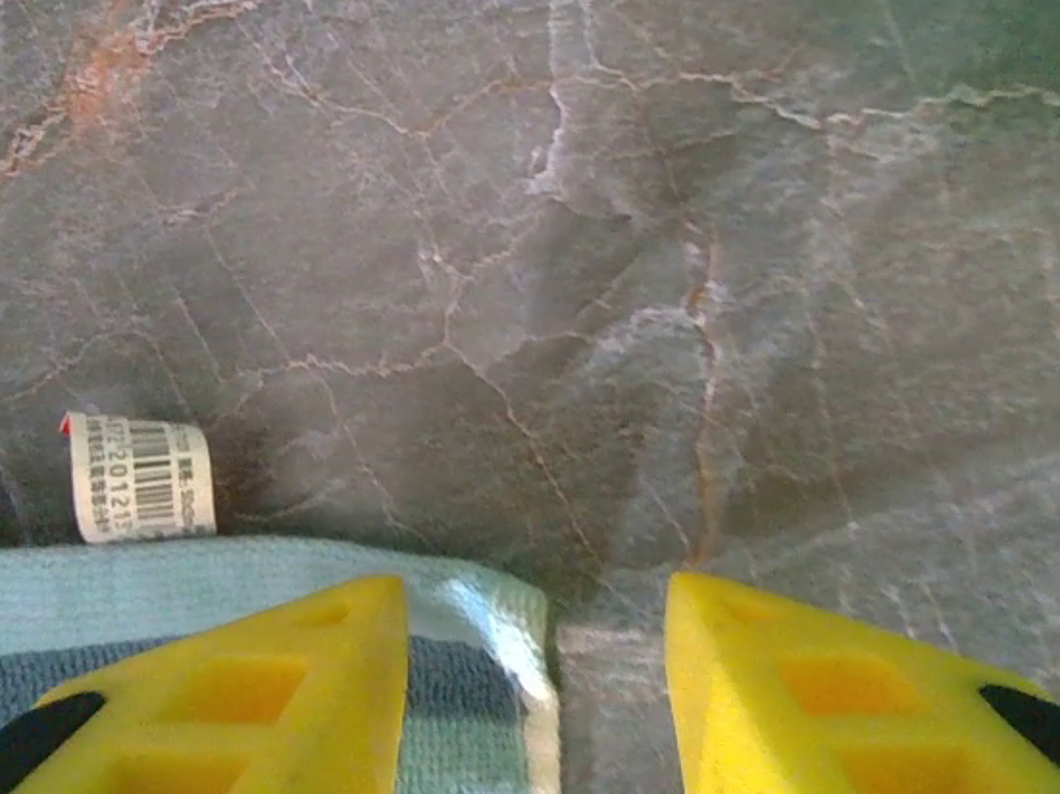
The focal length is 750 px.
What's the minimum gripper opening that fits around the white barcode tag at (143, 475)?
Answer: Around 18 millimetres.
